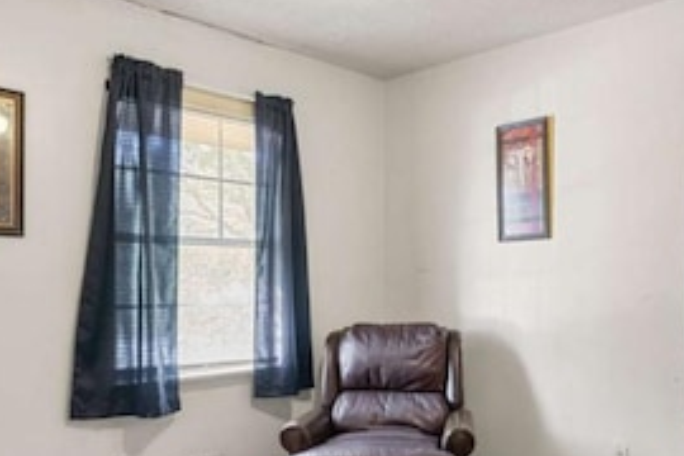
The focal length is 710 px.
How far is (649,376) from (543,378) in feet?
1.99

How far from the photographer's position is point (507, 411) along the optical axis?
379 cm

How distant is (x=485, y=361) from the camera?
3.94 m

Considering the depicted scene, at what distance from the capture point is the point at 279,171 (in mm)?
4024

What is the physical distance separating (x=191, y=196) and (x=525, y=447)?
2.23 metres

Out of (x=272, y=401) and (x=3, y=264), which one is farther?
(x=272, y=401)

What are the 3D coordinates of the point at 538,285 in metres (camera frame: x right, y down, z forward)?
(1.06, 0.31, 3.69)

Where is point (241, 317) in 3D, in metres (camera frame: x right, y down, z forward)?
(-0.53, 0.51, 3.93)

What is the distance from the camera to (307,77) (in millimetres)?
4281

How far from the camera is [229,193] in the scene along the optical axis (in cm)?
395

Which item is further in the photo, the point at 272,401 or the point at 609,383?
the point at 272,401

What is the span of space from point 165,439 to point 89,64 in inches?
70.2

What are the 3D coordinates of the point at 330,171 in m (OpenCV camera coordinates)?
(-0.05, -0.33, 4.35)

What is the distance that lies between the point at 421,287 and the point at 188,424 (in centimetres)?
159

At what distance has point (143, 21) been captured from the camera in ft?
11.8

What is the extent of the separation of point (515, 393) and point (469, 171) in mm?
1299

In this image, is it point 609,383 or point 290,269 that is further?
point 290,269

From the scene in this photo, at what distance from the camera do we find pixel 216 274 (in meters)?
3.87

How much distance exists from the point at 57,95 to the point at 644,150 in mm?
2673

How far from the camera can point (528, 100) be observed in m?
3.83

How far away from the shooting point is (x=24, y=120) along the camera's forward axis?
3189 mm
